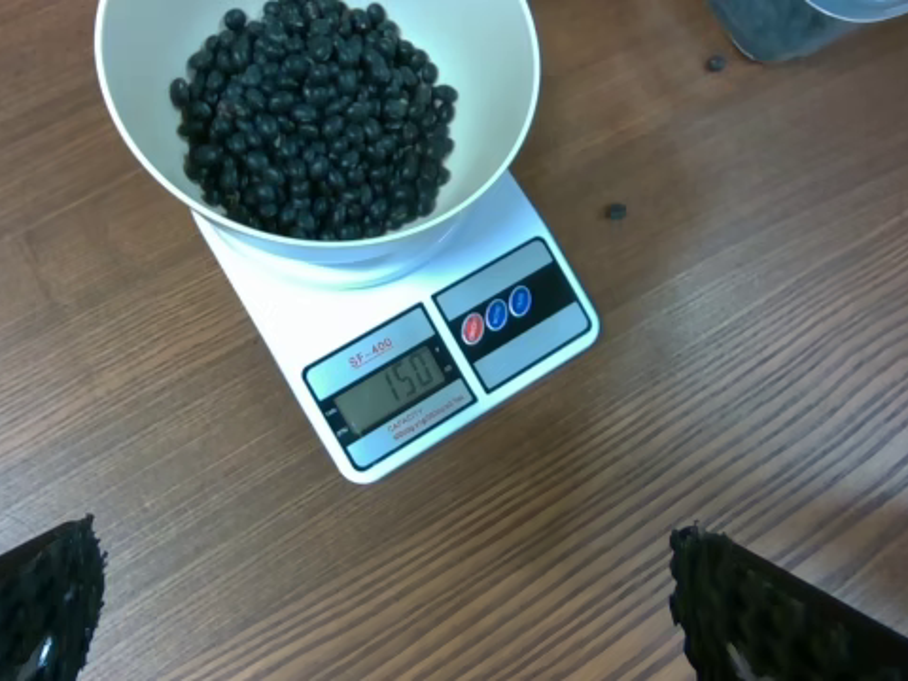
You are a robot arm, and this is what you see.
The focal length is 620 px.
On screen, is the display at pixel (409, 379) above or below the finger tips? above
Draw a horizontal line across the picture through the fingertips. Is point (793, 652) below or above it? below
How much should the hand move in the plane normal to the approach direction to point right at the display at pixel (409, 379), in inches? right: 0.2 inches, then down: 2.9 inches
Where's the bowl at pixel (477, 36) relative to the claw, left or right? right
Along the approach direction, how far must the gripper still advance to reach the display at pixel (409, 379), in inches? about 7.3 inches
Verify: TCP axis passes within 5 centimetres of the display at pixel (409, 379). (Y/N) N
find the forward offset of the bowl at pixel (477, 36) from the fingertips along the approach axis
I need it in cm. about 23.6 centimetres
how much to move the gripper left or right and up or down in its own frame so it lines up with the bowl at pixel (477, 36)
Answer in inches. right: 1.4 inches, then up: 2.9 inches
